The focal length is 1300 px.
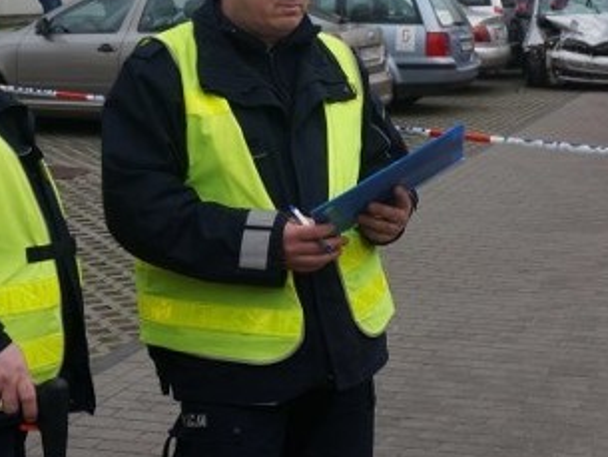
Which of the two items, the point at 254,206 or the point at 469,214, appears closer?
the point at 254,206

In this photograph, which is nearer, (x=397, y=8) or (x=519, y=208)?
(x=519, y=208)

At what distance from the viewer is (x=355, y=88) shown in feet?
10.5

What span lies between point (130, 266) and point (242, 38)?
5.48 m

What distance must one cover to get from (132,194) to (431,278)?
17.5ft

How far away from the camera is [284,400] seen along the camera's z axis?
9.67 feet

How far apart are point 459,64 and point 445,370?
10.3 metres

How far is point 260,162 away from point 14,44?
39.1 ft

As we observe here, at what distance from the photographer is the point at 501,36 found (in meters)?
19.5

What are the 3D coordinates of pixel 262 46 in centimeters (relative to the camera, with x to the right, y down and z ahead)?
(-10, -42, 302)

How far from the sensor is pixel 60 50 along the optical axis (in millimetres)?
13960

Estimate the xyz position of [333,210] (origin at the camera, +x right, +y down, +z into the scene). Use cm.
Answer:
(7, -4, 283)

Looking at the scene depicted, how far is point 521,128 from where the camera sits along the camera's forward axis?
15.0 m

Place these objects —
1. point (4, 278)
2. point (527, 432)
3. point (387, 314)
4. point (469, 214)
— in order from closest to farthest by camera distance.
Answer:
point (4, 278)
point (387, 314)
point (527, 432)
point (469, 214)

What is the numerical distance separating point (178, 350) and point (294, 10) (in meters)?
0.82

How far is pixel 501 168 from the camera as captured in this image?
40.0 ft

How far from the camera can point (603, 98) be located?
18.2 m

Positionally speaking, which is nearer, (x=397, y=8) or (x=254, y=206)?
(x=254, y=206)

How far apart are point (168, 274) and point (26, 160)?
450mm

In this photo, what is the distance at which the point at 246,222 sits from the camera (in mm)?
2824

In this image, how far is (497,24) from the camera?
19443 mm

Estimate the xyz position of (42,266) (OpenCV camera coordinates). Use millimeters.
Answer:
(-521, 74, 2690)

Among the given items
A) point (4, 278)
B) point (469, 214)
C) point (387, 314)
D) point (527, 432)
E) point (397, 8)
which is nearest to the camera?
point (4, 278)
